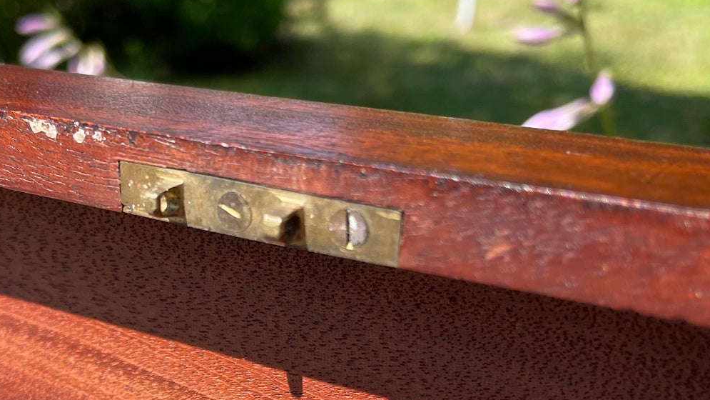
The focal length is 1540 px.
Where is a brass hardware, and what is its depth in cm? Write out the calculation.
Location: (263, 212)
Endpoints: (120, 185), (398, 240)
Size in the image = sqrt((398 - 120)**2 + (240 - 185)**2) = 283 px
Actual size ~ 4.8 cm
Distance from the camera = focal length * actual size / size in the image = 1540 * 4.8 / 283 = 26.1 cm
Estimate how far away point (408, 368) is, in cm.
28.0
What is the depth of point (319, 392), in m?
0.290
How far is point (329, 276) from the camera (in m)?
0.282
